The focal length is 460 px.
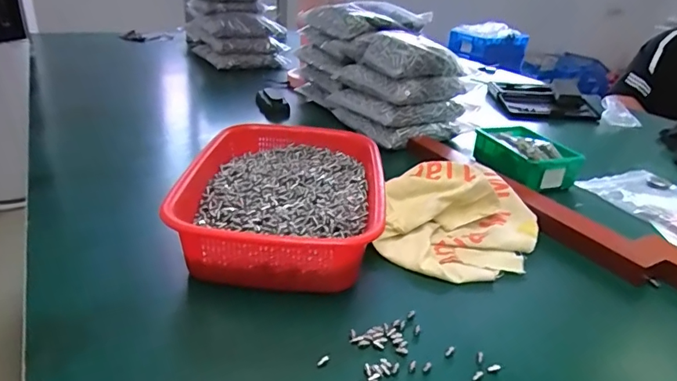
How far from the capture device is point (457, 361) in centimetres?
37.6

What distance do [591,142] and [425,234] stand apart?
68.3 centimetres

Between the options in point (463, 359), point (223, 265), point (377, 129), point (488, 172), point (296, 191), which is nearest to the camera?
point (463, 359)

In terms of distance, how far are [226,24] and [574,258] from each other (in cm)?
105.4

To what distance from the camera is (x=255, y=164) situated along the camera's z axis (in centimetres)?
56.0

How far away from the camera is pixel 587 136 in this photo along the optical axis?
1012 mm

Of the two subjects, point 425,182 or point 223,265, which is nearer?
point 223,265

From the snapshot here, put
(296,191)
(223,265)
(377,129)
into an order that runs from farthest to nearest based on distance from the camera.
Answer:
(377,129) > (296,191) > (223,265)

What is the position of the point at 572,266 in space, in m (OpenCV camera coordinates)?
(0.254, 0.083, 0.504)

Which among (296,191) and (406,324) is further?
(296,191)

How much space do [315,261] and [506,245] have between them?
0.239 metres

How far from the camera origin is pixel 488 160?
29.07 inches

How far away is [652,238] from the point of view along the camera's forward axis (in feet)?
1.745

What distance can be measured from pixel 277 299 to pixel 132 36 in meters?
1.278

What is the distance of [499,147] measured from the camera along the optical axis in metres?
0.710

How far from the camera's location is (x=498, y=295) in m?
0.460

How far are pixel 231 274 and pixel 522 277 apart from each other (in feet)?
0.967

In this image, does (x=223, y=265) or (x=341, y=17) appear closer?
(x=223, y=265)

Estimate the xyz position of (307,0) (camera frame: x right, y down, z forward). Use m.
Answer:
(-0.074, -0.455, 1.112)

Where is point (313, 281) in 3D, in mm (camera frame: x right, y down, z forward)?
(-23, 84, 427)

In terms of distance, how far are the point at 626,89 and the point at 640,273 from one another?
1.392 meters

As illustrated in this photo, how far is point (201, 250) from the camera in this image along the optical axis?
410 millimetres

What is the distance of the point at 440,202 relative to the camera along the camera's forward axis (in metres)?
0.536
